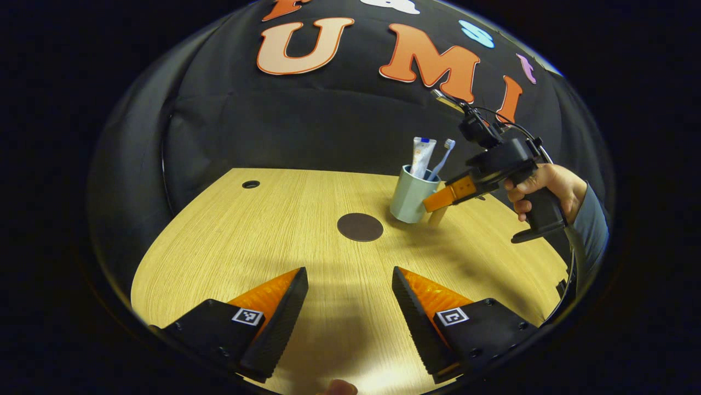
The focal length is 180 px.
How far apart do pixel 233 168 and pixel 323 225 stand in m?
0.50

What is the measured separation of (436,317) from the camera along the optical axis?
0.07 meters

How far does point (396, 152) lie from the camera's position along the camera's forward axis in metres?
0.61

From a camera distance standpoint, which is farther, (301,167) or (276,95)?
(301,167)

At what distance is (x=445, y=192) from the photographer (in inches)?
10.38

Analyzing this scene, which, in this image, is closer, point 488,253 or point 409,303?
point 409,303

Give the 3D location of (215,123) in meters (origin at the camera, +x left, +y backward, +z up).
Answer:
(0.496, -0.443, 0.321)

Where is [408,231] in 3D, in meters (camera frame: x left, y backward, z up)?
(-0.133, -0.375, -0.079)

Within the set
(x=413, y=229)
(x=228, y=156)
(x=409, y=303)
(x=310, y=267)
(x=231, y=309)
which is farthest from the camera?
(x=228, y=156)

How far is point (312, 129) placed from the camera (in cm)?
52.8

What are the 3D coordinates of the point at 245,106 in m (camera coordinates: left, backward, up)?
(0.353, -0.433, 0.361)

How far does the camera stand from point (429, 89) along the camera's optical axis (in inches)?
17.83

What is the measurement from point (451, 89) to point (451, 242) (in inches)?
23.99

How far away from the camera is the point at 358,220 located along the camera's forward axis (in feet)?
1.27

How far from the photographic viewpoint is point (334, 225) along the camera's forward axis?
36.6 cm

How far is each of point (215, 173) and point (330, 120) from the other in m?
0.53

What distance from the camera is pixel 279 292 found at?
99 millimetres

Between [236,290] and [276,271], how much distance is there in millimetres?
78

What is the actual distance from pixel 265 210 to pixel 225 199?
14.3 cm

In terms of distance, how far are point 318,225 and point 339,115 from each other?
400 millimetres

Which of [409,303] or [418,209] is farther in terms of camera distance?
[418,209]

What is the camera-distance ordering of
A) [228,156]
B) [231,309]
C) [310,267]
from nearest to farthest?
[231,309], [310,267], [228,156]

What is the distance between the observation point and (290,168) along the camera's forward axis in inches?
24.13
